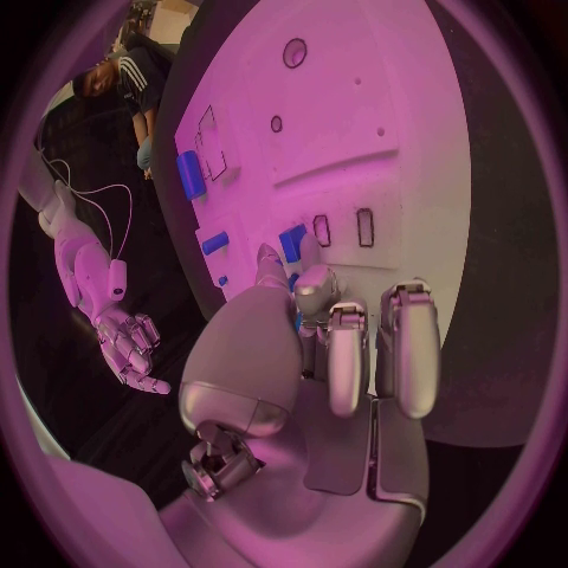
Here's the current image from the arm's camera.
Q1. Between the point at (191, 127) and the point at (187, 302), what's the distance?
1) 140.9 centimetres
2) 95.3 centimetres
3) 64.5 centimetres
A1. 2

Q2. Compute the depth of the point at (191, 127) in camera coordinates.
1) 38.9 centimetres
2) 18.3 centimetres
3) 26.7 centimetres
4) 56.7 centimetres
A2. 2

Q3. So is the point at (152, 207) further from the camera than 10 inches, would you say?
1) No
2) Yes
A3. 2

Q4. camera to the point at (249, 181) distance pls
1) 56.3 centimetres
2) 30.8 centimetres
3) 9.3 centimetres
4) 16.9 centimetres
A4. 4

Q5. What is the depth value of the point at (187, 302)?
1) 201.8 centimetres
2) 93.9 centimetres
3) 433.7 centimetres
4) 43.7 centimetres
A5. 2

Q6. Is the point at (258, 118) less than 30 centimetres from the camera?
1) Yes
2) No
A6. 1

